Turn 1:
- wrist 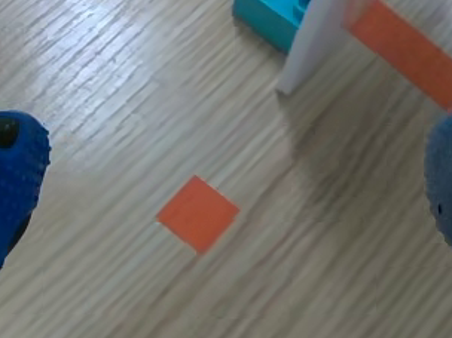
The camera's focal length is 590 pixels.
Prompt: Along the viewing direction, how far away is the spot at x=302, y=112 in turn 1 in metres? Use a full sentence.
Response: From where the picture was taken, the spot at x=302, y=112 in turn 1 is about 0.207 metres away.

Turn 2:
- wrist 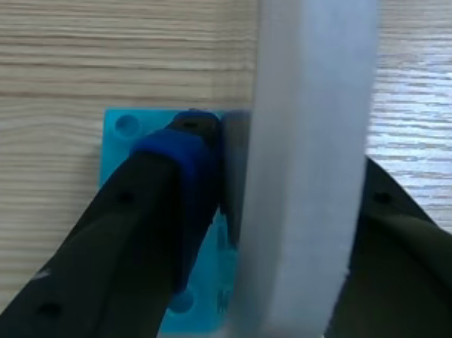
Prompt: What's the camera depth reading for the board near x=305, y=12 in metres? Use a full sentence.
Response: From the lens, the board near x=305, y=12 is about 0.069 metres away.

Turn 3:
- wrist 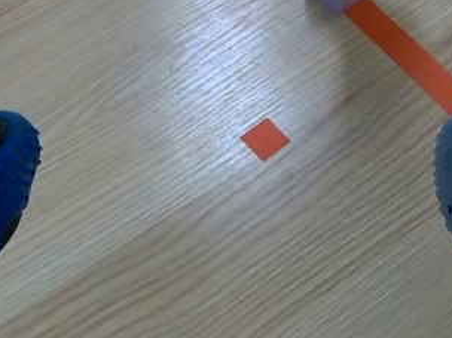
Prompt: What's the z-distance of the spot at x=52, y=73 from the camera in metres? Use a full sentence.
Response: The camera is separated from the spot at x=52, y=73 by 0.341 metres.

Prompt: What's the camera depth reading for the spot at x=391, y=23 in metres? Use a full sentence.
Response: The range from the camera to the spot at x=391, y=23 is 0.345 metres.

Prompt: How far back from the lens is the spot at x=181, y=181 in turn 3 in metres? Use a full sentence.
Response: The photo places the spot at x=181, y=181 in turn 3 at a depth of 0.316 metres.

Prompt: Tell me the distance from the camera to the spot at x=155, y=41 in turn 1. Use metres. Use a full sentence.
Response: The camera sees the spot at x=155, y=41 in turn 1 at a depth of 0.207 metres.

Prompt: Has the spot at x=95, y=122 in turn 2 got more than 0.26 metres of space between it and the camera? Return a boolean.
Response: false

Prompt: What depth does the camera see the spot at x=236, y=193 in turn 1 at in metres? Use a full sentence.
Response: The distance between the lens and the spot at x=236, y=193 in turn 1 is 0.197 metres.

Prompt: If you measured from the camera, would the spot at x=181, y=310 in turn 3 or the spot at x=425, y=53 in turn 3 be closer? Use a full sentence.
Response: Of the spot at x=181, y=310 in turn 3 and the spot at x=425, y=53 in turn 3, the shallower in depth is the spot at x=181, y=310 in turn 3.

